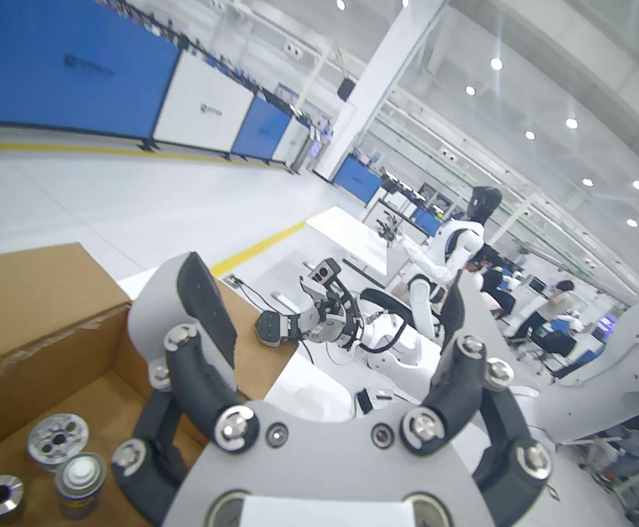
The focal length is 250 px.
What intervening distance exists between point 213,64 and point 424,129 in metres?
7.737

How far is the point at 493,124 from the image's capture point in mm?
7563

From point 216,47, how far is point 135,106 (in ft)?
24.703

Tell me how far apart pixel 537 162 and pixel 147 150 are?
1036.7 centimetres

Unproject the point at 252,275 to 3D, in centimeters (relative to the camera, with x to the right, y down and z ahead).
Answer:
(-53.4, 9.3, 202.0)

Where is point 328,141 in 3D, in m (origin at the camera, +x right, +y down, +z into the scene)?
(0.288, -3.814, 7.739)

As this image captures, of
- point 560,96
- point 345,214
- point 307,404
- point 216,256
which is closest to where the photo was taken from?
point 307,404

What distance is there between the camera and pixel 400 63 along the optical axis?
21.494 feet

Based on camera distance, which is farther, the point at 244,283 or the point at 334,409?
the point at 244,283

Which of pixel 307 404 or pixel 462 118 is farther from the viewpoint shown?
pixel 462 118

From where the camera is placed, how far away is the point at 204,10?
22.440 ft

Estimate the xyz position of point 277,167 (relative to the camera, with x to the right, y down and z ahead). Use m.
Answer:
(-0.972, -2.250, 5.851)

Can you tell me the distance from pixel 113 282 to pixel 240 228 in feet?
7.370

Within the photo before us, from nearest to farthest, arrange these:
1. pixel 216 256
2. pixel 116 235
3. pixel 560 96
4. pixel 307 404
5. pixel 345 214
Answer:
pixel 307 404
pixel 116 235
pixel 216 256
pixel 345 214
pixel 560 96

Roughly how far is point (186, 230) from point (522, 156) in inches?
395.28

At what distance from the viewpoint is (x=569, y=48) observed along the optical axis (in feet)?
15.408

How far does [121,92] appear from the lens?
210.7 cm

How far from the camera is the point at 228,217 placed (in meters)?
2.547

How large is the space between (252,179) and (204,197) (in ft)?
5.193

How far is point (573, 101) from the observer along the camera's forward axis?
20.601 ft

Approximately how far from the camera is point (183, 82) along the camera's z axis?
254.9 centimetres

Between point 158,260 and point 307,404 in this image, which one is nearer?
point 307,404

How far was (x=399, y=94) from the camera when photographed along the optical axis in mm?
8154
